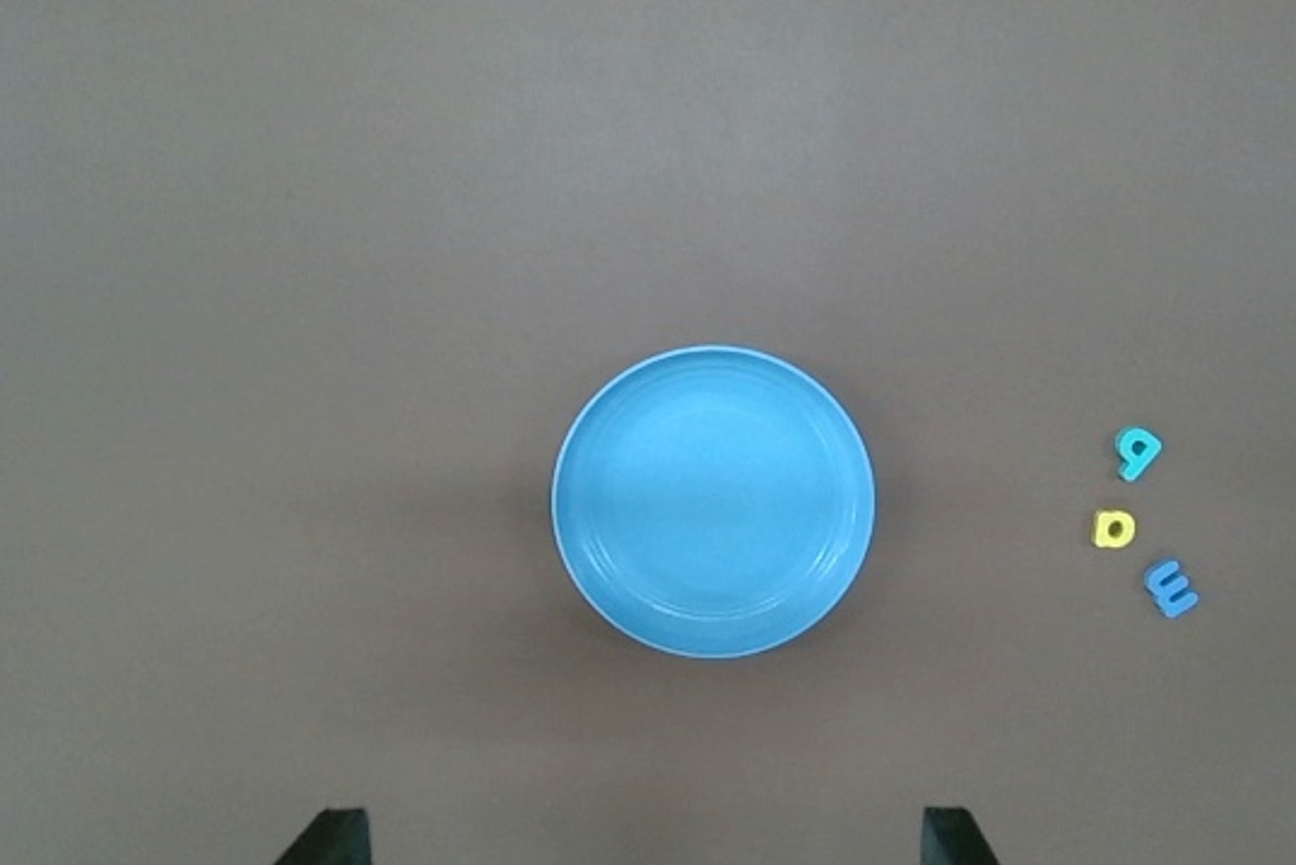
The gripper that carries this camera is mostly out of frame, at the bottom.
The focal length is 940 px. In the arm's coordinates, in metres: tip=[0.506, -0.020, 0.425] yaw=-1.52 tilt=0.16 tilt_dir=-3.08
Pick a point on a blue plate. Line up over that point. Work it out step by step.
Blue plate: at (714, 475)
Going straight down, the gripper lands at: (689, 405)
Offset right in the picture: about 0.015 m
Offset up in the picture: about -0.045 m
Picture right, in the arm's axes = (cos(yaw), sin(yaw)) = (cos(-1.52), sin(-1.52)) = (0.051, -0.999)
Picture up, in the arm's axes = (-sin(yaw), cos(yaw)) = (0.999, 0.051)
Move = offset right * picture right + offset up * picture up = 0.015 * (0.051, -0.999) + (-0.045) * (0.999, 0.051) = (-0.044, -0.017) m
New position = tip + move = (0.506, -0.020) + (-0.044, -0.017) = (0.462, -0.037) m
Distance to move = sqrt((-0.044)^2 + (-0.017)^2) = 0.047 m
Already lined up (within 0.02 m)? 0.047 >= 0.02, so no
